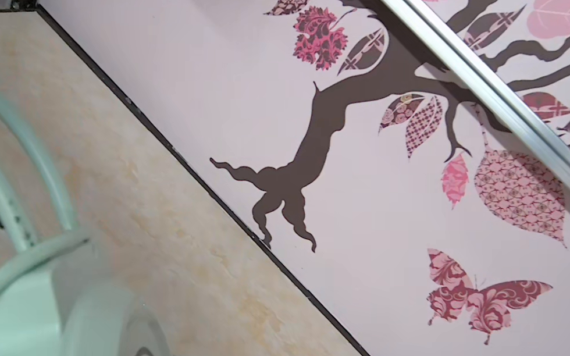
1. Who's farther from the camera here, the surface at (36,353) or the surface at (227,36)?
The surface at (227,36).
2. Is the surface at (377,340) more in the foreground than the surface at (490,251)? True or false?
False.
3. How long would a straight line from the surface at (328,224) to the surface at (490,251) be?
9.9 in.
